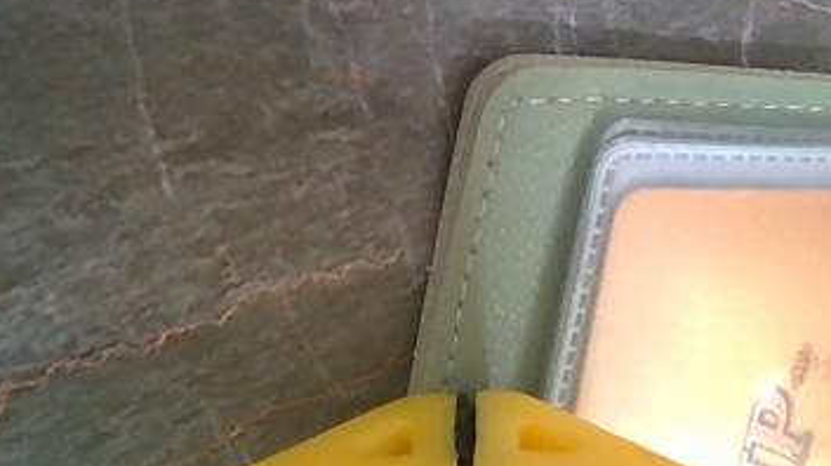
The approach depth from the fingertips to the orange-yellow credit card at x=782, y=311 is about 1.2 cm.
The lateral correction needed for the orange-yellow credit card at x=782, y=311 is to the right.
